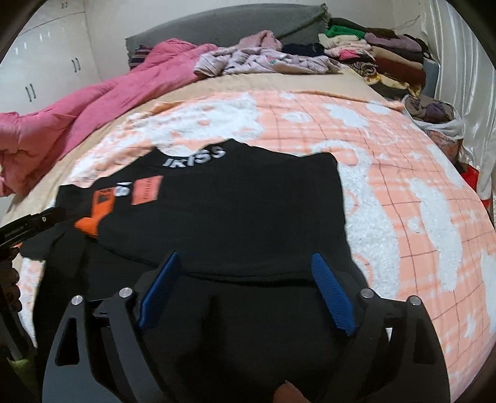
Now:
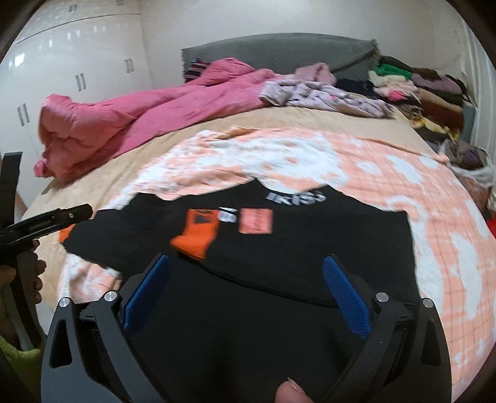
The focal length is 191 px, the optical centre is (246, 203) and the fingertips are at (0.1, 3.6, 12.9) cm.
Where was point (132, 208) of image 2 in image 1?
[59, 202]
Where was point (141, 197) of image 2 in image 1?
[63, 190]
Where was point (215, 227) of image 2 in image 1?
[112, 203]
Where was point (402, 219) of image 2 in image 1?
[327, 163]
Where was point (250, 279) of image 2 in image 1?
[130, 251]
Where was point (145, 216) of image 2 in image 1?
[68, 207]
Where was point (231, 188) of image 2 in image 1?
[133, 162]
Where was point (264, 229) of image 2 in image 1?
[151, 197]
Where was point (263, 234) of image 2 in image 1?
[149, 202]
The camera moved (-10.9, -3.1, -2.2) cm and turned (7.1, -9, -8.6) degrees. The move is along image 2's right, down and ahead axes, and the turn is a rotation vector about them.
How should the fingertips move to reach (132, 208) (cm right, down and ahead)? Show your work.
Match in image 1: (59, 202)
Lens distortion: too large to triangulate
Depth by eye ≈ 29.6 cm
Right of the camera ≈ -20.3 cm
Down from the camera ≈ 0.9 cm
Offset = (right, down, depth) - fingertips = (-20.3, 0.9, 29.6) - (0.1, 3.6, 12.9) = (-20.4, -2.7, 16.7) cm
Between the fingers? no
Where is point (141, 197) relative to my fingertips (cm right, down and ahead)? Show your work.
Match in image 1: (63, 190)
Lens distortion: too large to triangulate
Depth by eye ≈ 29.7 cm
Right of the camera ≈ -18.4 cm
Down from the camera ≈ -1.0 cm
Offset = (right, down, depth) - fingertips = (-18.4, -1.0, 29.7) - (0.1, 3.6, 12.9) = (-18.5, -4.6, 16.8) cm
Between the fingers? no
